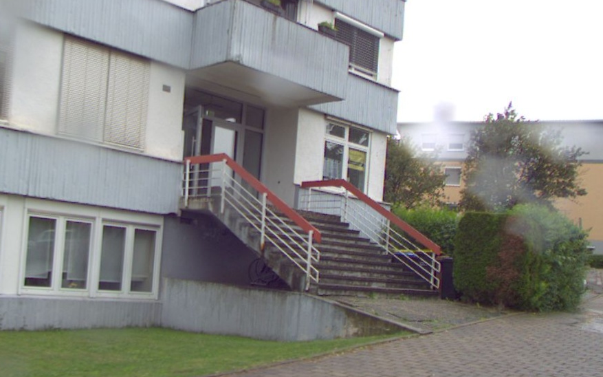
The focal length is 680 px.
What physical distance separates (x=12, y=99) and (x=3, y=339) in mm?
4639

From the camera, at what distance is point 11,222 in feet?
39.9

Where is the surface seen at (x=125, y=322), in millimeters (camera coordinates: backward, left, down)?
(-13961, 3701, 2732)

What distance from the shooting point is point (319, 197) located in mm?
18760

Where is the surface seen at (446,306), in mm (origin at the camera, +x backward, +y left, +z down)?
(-13534, -2661, 2154)

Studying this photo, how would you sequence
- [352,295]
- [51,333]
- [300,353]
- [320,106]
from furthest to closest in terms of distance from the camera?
[320,106], [352,295], [51,333], [300,353]

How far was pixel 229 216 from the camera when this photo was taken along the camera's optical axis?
554 inches

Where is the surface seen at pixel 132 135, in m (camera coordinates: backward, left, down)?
(-14.28, 3.58, -1.10)

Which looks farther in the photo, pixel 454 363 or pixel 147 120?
pixel 147 120

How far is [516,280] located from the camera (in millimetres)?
14597

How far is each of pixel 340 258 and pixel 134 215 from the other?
4.38m

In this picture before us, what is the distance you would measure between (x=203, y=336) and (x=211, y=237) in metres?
4.68

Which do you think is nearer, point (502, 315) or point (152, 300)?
point (502, 315)

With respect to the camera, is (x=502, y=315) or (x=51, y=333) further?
(x=502, y=315)

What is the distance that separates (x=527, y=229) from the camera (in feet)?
48.3

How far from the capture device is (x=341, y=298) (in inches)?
471

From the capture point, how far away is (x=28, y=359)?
24.9 ft

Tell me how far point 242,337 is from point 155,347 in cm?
283

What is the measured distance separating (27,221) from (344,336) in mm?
6394

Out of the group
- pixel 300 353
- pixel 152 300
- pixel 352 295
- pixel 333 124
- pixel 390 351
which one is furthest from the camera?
pixel 333 124

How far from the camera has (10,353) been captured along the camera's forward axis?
8.01 meters

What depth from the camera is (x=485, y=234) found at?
15131mm

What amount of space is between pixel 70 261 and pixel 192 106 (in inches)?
198
